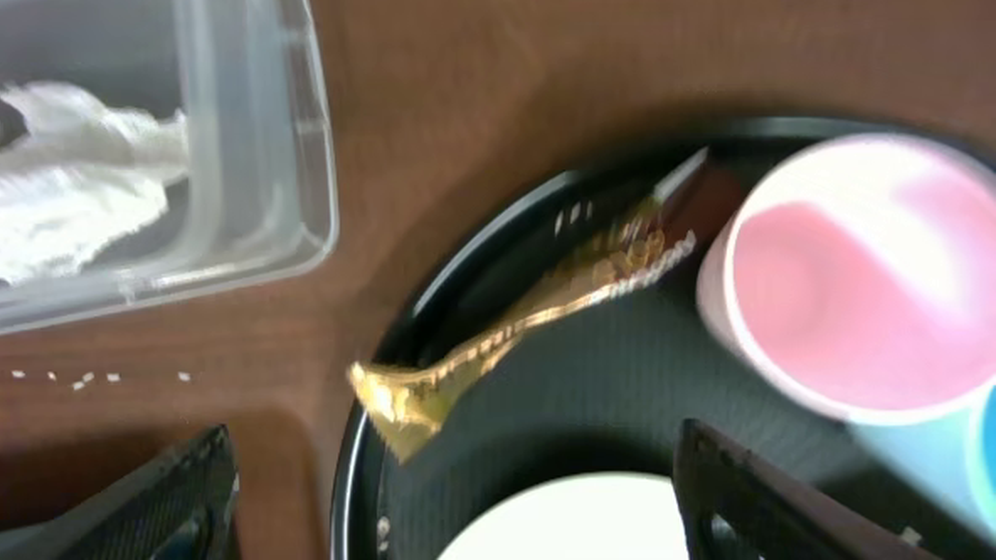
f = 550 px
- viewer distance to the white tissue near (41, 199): 9.4 inches
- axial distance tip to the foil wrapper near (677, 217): 4.8 inches
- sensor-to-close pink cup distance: 8.2 inches
